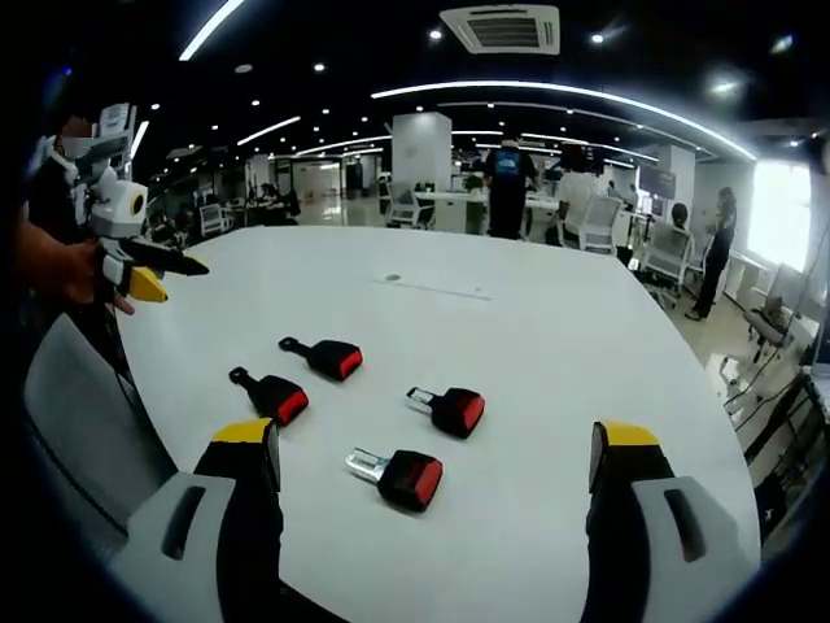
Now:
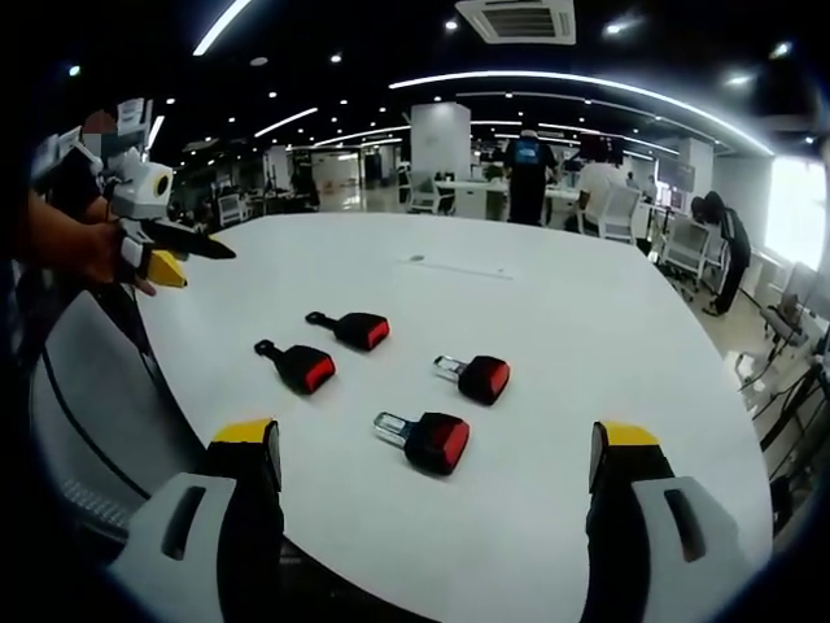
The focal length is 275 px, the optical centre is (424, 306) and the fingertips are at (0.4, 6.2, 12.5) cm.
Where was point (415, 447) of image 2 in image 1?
[388, 485]
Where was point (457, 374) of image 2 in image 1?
[430, 407]
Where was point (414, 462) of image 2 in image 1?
[387, 499]
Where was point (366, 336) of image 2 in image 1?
[338, 366]
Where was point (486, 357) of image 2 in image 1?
[460, 390]
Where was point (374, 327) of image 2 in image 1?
[346, 357]
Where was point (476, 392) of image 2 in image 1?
[450, 426]
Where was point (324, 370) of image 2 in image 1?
[297, 403]
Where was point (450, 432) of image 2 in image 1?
[422, 471]
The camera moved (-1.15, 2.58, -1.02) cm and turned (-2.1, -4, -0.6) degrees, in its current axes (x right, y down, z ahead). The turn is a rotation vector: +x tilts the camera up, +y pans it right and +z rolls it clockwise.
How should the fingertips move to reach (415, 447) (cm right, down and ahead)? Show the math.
Same point in image 1: (388, 485)
Lens distortion: too large to triangulate
Estimated depth ≈ 22.0 cm
Right of the camera ≈ -0.8 cm
Down from the camera ≈ 12.5 cm
From the fingertips = (right, down, depth) - fingertips = (-0.8, 12.5, 22.0) - (0.4, 6.2, 12.5) = (-1.2, 6.3, 9.5) cm
Between the fingers? no
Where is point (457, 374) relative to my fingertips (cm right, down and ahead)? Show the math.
Same point in image 1: (430, 407)
Lens distortion: too large to triangulate
Estimated depth ≈ 32.0 cm
Right of the camera ≈ 3.9 cm
Down from the camera ≈ 8.2 cm
From the fingertips = (right, down, depth) - fingertips = (3.9, 8.2, 32.0) - (0.4, 6.2, 12.5) = (3.5, 2.0, 19.5) cm
Between the fingers? no
